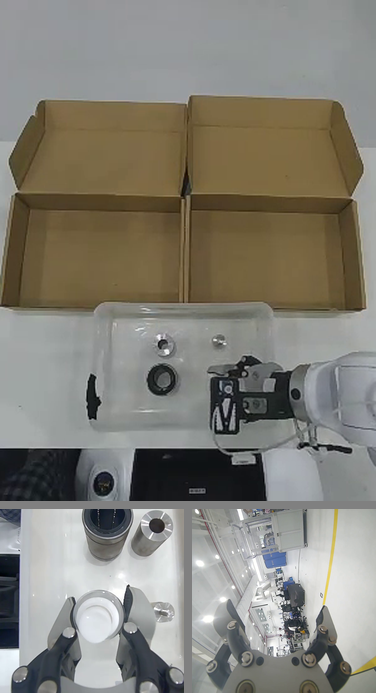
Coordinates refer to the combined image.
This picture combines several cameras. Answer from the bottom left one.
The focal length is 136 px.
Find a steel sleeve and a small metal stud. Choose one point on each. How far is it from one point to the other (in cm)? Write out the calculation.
Steel sleeve: pixel (151, 533), depth: about 14.9 cm
Small metal stud: pixel (163, 611), depth: about 15.0 cm
Difference across the image: about 8.8 cm
Depth difference = 15.0 - 14.9 = 0.1 cm
Total distance = sqrt(difference across the image^2 + depth difference^2) = sqrt(8.8^2 + 0.1^2) = 8.8 cm
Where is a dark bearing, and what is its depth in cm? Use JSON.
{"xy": [107, 530], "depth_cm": 13.0}
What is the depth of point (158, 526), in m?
0.15
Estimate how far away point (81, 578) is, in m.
0.20
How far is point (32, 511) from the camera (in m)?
0.10
